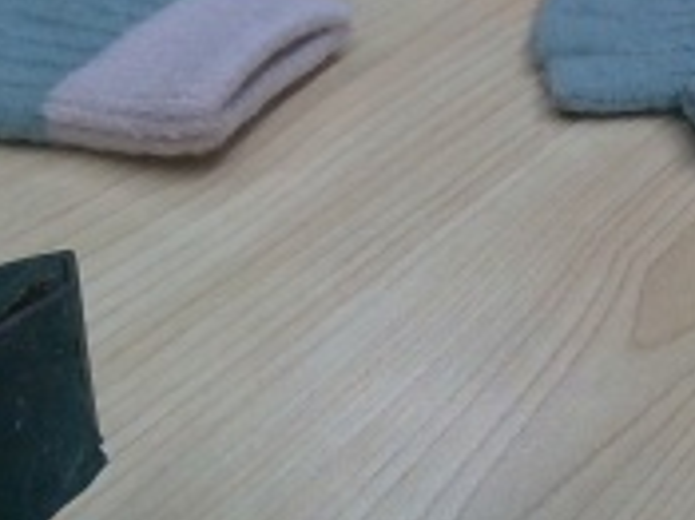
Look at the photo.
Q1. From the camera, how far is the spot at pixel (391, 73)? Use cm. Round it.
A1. 26

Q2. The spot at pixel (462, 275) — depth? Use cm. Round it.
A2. 19

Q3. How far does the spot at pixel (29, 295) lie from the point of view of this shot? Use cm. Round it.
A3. 8

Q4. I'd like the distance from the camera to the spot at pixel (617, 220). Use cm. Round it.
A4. 20

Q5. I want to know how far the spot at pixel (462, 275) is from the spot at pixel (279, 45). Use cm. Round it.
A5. 9

